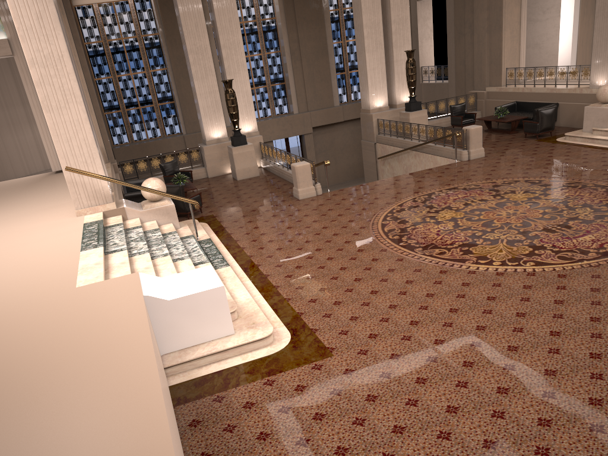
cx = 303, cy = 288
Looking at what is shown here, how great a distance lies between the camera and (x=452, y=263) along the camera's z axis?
7.95 metres

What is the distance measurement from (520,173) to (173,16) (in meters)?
15.8

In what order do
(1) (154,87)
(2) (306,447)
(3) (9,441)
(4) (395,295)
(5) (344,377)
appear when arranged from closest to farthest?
(3) (9,441), (2) (306,447), (5) (344,377), (4) (395,295), (1) (154,87)

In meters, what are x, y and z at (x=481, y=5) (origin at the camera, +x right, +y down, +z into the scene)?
(6.24, -9.94, 18.41)

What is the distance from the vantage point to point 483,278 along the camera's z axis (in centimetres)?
730

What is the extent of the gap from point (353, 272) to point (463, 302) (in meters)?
1.93

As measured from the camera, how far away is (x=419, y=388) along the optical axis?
525cm

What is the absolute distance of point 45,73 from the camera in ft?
29.6

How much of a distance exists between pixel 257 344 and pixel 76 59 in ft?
38.1

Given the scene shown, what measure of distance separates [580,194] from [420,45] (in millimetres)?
15528

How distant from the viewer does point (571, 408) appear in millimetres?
4675

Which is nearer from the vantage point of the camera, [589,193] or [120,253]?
[120,253]

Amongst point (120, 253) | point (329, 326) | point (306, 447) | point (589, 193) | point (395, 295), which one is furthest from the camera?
point (589, 193)

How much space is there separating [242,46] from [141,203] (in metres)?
7.75

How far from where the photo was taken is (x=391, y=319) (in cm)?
662

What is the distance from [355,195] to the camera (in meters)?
12.3

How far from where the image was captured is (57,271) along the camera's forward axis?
7144 mm

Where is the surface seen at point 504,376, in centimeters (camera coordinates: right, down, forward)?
(201, 88, 523)

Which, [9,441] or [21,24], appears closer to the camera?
[9,441]

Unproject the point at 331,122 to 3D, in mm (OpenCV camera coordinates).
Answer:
(1256, -7689, 24313)

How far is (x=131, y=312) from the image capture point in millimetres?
5555

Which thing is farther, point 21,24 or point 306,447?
point 21,24

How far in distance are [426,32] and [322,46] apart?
4543 mm
